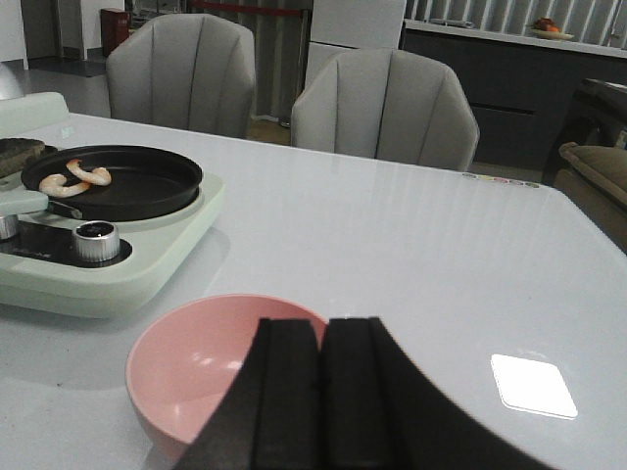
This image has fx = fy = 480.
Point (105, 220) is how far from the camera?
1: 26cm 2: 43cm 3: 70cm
2: 43cm
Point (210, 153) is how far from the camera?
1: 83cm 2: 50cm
1: 83cm
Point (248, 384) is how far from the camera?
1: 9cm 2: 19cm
1: 9cm
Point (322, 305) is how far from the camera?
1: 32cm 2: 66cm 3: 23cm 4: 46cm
4: 46cm
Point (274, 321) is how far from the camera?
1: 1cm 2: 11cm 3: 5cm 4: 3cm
2: 11cm
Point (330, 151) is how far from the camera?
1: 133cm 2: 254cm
1: 133cm
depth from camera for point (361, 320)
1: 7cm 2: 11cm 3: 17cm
2: 11cm
